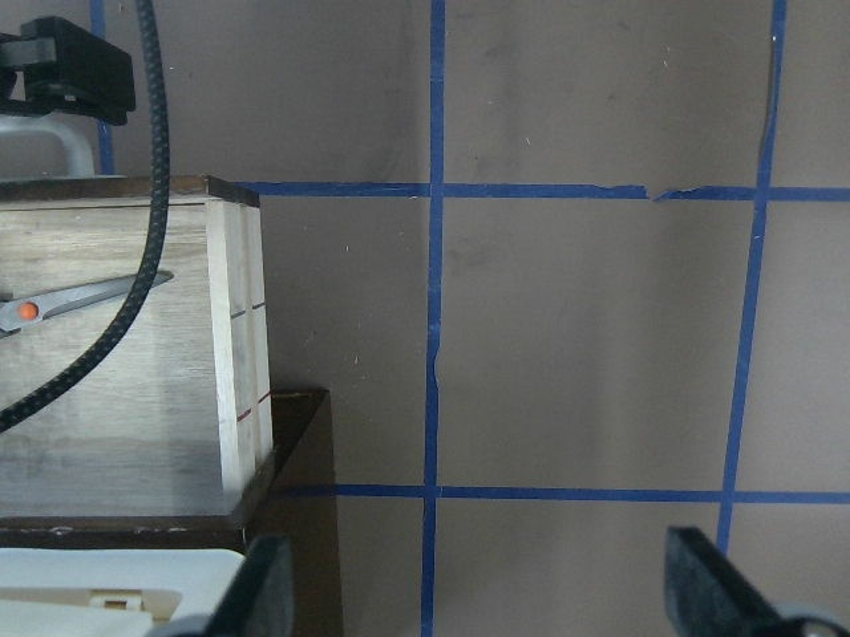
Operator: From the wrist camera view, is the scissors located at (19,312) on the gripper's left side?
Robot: yes
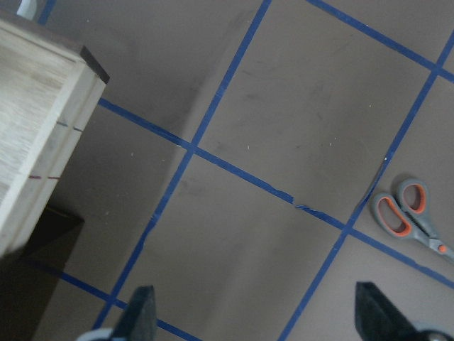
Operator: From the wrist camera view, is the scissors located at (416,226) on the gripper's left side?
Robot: no
